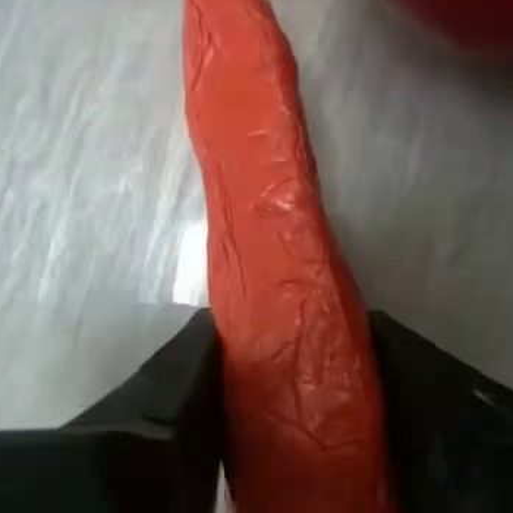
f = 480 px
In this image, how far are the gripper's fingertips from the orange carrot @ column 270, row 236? 3.1 cm.
